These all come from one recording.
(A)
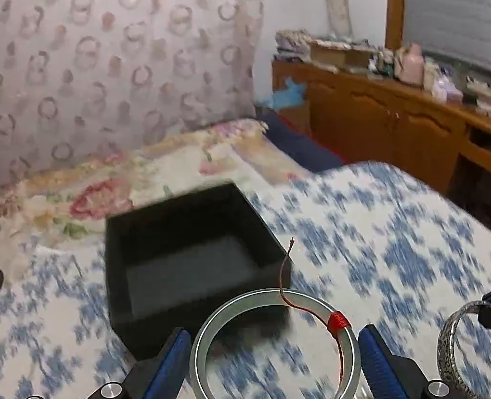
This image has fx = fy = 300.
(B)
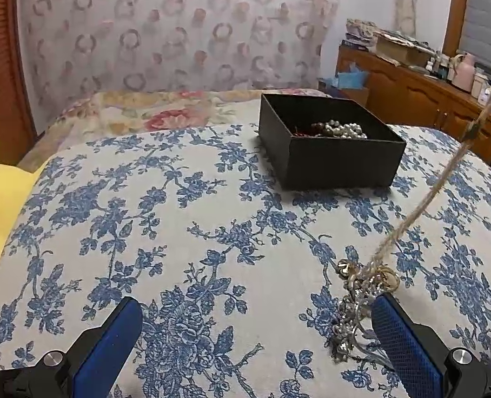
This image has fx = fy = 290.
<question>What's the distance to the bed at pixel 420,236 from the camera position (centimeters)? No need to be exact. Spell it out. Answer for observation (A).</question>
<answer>Twenty-nine centimetres.</answer>
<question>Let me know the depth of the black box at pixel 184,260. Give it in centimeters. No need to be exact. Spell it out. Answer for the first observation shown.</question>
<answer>Twenty-eight centimetres.</answer>
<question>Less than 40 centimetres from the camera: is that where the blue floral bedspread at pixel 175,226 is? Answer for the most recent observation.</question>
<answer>Yes.</answer>
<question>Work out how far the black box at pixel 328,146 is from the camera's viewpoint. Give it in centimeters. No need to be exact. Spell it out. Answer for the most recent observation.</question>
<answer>Twenty-four centimetres.</answer>
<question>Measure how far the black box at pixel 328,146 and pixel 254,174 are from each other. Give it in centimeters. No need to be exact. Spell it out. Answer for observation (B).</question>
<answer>Eight centimetres.</answer>
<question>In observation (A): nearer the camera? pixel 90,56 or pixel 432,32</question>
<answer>Pixel 432,32.</answer>
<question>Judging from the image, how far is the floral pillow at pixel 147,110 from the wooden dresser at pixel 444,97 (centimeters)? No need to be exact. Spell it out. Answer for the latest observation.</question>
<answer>One hundred fifty-two centimetres.</answer>
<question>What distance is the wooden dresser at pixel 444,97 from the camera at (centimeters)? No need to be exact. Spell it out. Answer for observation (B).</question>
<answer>One hundred twenty-two centimetres.</answer>
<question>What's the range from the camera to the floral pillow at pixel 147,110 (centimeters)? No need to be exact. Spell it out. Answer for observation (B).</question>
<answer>One hundred eighteen centimetres.</answer>
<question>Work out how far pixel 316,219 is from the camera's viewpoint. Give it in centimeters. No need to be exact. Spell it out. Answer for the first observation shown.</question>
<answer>Thirty-three centimetres.</answer>
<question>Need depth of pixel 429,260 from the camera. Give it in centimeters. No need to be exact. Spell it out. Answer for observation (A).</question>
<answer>Twenty-six centimetres.</answer>
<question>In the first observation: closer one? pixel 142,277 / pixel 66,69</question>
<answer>Pixel 142,277.</answer>
